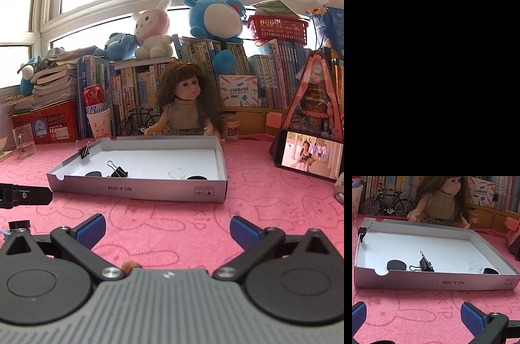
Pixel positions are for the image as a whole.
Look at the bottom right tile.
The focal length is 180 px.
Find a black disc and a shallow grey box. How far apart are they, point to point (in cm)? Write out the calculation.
Black disc: pixel (396, 265), depth: about 30.8 cm
Shallow grey box: pixel (440, 281), depth: about 26.9 cm
Offset in the image plane: about 7.4 cm
Depth offset = 30.8 - 26.9 = 3.9 cm
Distance = sqrt(offset in the image plane^2 + depth offset^2) = sqrt(7.4^2 + 3.9^2) = 8.4 cm
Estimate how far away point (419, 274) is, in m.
0.255
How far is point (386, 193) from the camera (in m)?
0.567
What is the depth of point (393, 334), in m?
0.193
